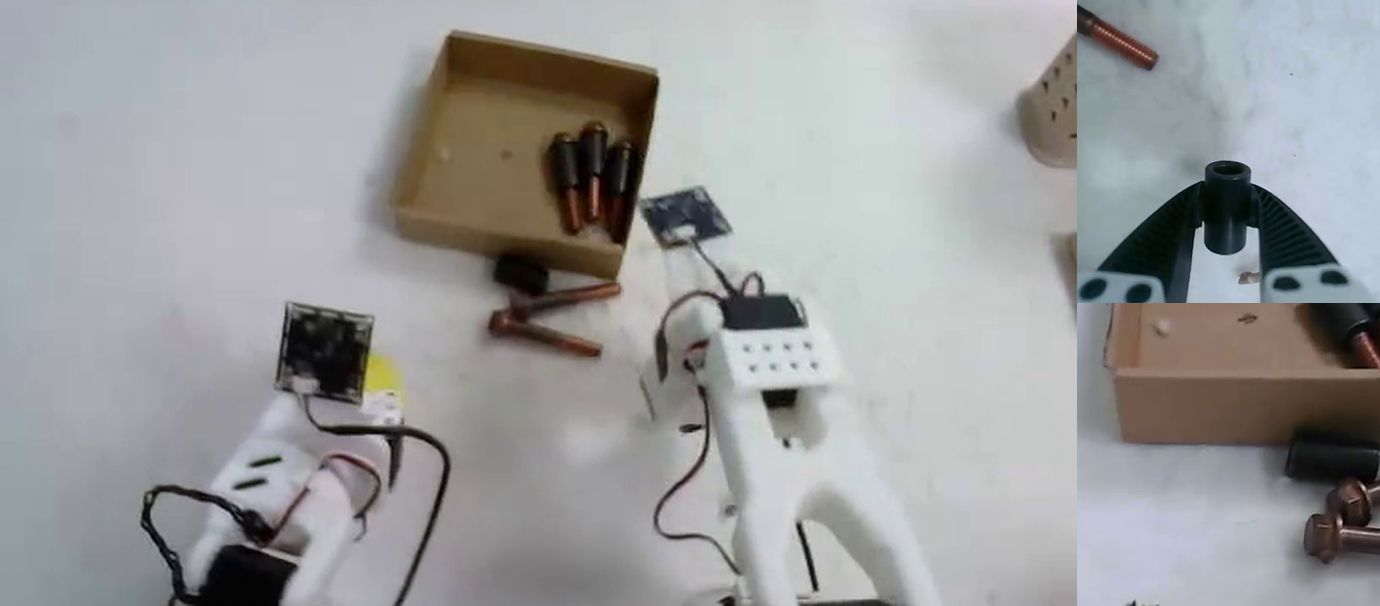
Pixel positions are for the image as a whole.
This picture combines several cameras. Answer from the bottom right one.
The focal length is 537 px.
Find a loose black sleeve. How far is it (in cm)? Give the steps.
Pixel: (1331, 459)
Edge pixels: (1289, 455), (1379, 463)
Apparent size = sqrt((1379 - 1289)**2 + (463 - 455)**2) = 90 px
Actual size ~ 4.7 cm
Distance from the camera = focal length * actual size / apparent size = 537 * 4.7 / 90 = 28.0 cm
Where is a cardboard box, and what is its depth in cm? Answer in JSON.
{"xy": [1311, 409], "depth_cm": 28.7}
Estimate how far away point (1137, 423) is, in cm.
30.0
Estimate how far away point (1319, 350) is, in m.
0.37
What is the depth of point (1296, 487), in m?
0.30
